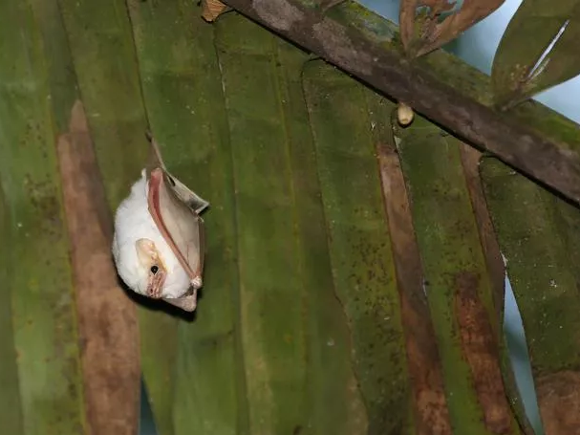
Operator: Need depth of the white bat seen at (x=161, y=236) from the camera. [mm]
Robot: 698
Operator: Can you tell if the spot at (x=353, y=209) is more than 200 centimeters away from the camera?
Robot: No
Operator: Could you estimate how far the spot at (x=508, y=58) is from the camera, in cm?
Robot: 74.9
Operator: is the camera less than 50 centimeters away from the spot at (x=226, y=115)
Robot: No
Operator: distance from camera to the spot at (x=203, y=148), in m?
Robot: 0.749
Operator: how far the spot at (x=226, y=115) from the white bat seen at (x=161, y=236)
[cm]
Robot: 9.7
